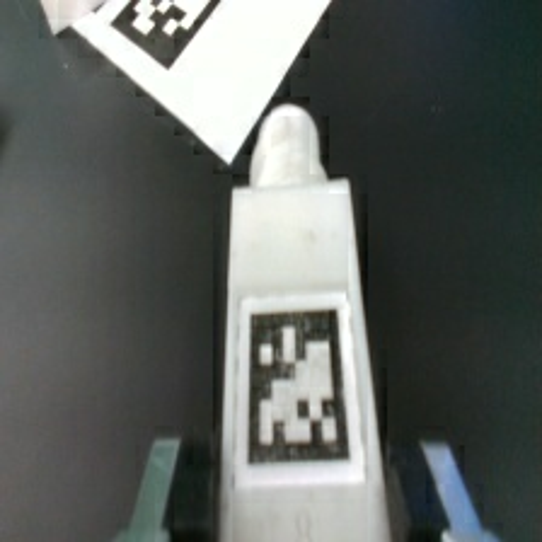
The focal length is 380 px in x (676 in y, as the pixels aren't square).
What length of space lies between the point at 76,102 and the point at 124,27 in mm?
35

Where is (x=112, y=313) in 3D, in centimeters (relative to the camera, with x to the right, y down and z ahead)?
(-5.6, 0.9, 13.1)

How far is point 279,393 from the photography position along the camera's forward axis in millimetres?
80

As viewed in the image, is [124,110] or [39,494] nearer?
[39,494]

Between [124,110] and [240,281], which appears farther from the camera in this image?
[124,110]

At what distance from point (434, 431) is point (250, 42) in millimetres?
126

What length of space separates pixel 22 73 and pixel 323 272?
0.190 metres

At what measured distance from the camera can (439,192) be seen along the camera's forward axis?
0.434ft

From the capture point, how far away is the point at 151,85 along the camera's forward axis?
0.176m

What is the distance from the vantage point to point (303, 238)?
0.266 ft

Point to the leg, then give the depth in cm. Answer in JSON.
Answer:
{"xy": [296, 291], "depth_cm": 7.8}

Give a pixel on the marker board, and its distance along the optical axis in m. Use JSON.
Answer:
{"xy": [206, 61], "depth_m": 0.178}

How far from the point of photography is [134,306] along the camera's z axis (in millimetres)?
131

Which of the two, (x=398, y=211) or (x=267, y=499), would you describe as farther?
(x=398, y=211)

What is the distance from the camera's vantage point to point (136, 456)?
111 mm

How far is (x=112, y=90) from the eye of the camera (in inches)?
7.07

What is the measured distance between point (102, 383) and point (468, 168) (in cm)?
12.9

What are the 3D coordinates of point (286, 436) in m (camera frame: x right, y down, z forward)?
(0.002, 0.019, 0.077)

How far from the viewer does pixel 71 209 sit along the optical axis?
153 mm

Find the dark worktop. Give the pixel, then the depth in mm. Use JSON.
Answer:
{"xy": [73, 291], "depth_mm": 137}
